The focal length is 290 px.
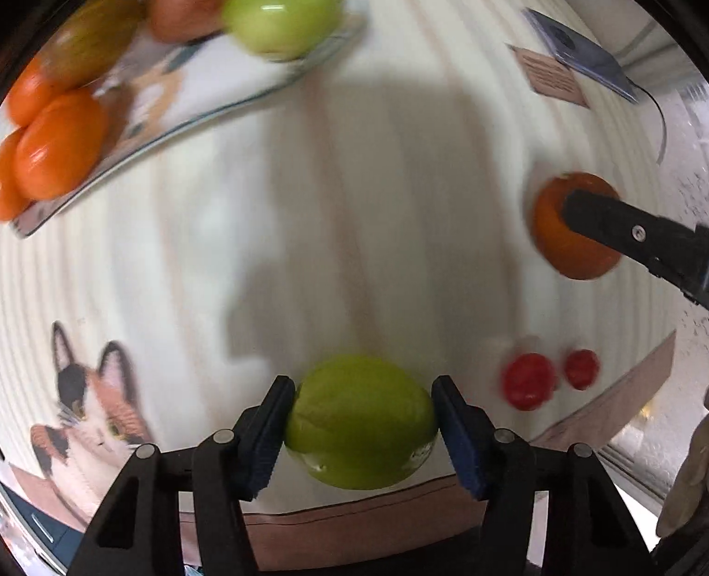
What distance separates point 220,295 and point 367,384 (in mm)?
81

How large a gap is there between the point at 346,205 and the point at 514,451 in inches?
4.63

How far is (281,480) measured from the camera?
0.431 feet

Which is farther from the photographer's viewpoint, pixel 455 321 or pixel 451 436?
pixel 455 321

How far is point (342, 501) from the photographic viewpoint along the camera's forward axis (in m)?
0.136

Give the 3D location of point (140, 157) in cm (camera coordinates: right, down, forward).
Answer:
(-12.1, -7.6, 11.5)

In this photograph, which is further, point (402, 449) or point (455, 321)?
point (455, 321)

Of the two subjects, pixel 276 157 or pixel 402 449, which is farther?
pixel 276 157

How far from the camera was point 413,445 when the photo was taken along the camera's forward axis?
0.083m

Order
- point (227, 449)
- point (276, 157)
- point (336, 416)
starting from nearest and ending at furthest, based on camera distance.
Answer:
point (227, 449)
point (336, 416)
point (276, 157)

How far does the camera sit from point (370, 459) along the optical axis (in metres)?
0.080

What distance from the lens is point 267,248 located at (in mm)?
126

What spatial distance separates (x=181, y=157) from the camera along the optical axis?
0.388 ft

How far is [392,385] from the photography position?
3.61 inches

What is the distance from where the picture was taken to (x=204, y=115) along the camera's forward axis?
0.352ft

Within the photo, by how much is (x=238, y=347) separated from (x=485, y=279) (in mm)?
129

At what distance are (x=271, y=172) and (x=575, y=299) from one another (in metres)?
0.194

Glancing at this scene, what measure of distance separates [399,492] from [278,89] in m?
0.240

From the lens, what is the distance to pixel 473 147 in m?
0.133

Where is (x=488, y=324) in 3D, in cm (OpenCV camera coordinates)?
(7.1, 1.9, 13.8)

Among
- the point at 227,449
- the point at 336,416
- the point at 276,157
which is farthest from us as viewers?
the point at 276,157

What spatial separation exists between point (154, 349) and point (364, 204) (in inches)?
5.21

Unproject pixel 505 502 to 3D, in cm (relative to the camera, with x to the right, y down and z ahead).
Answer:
(3.2, 4.5, 4.1)
